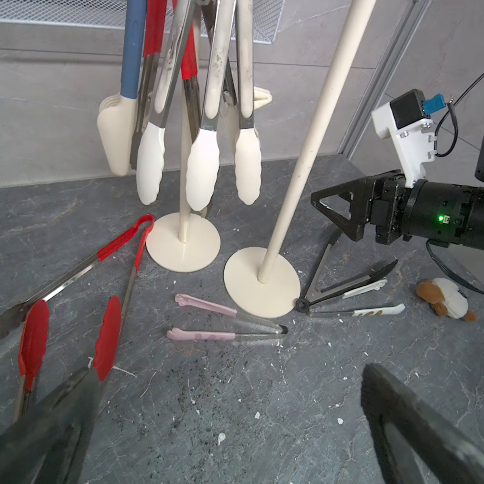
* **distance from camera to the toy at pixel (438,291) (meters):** 0.50
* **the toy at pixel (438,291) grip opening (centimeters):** 6
